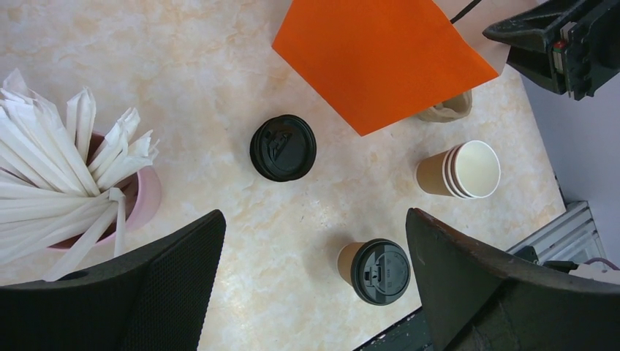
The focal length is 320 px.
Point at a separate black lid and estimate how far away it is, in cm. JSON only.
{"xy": [283, 145], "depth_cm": 45.3}
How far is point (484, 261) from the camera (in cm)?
8.4
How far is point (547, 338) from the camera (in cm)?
6.0
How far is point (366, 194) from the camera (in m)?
0.541
